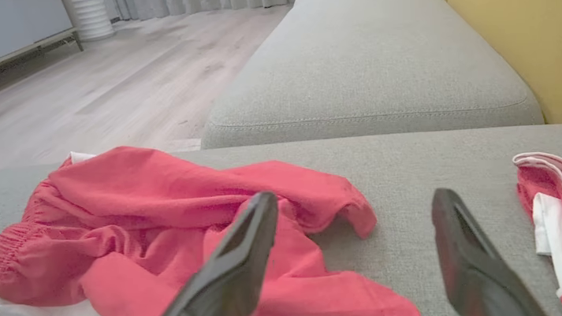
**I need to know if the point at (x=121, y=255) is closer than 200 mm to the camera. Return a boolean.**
false

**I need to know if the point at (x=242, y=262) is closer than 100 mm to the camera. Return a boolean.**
true

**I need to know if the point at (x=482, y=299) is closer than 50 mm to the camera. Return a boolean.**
false

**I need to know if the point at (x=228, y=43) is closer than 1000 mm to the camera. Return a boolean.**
false

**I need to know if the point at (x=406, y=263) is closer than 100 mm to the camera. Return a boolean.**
false

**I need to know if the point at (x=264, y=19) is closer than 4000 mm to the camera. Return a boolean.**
true

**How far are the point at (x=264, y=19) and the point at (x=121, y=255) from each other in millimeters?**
3032 mm

